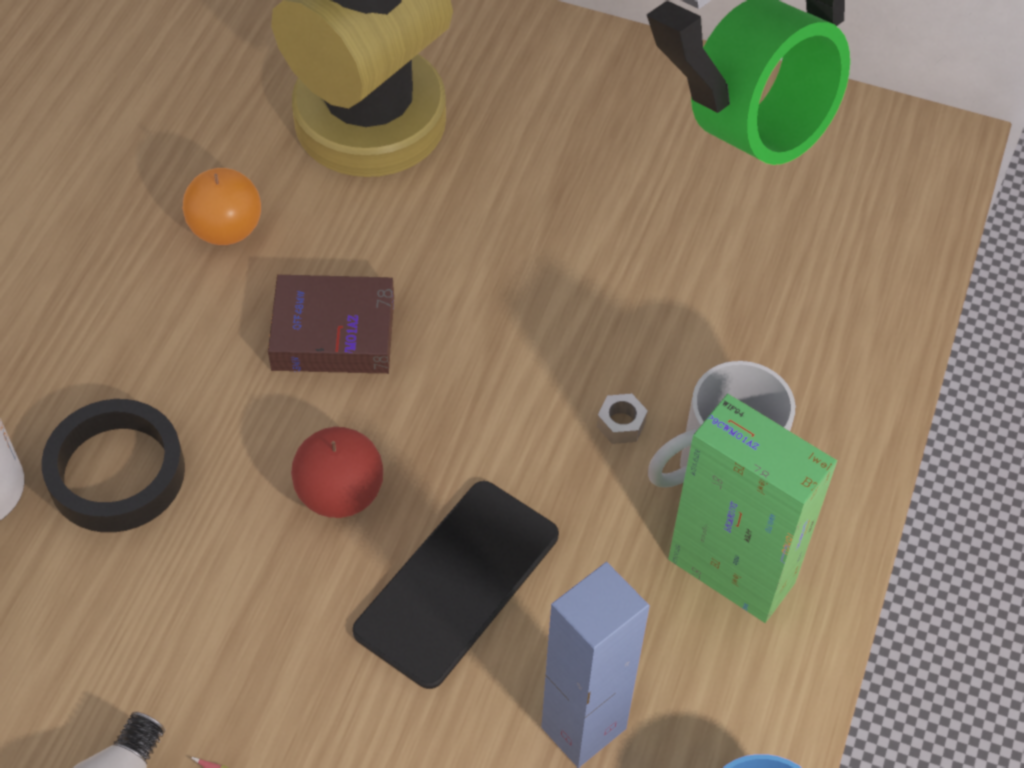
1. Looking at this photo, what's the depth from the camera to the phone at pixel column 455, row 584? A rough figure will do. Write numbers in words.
one hundred eighteen centimetres
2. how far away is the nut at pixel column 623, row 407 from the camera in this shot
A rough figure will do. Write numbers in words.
one hundred twenty-six centimetres
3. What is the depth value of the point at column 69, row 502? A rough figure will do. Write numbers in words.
one hundred nineteen centimetres
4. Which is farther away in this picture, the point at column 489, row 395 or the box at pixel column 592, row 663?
the point at column 489, row 395
